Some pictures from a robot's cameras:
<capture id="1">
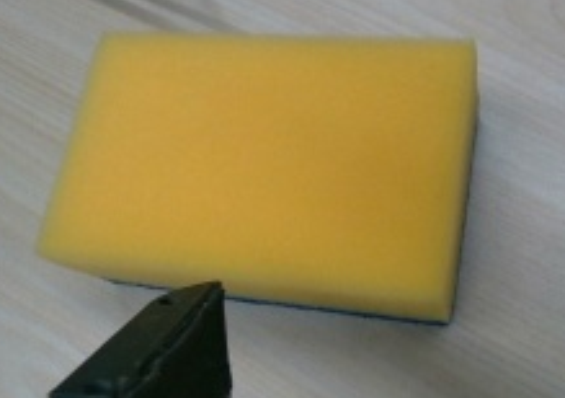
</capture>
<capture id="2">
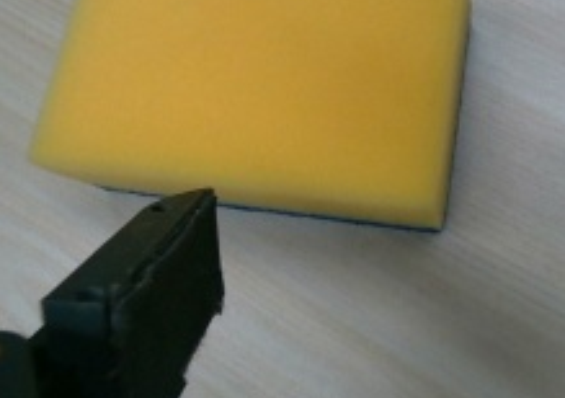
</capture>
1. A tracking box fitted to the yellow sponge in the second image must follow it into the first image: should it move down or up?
Down.
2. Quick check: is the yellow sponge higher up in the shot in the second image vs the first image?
Yes.
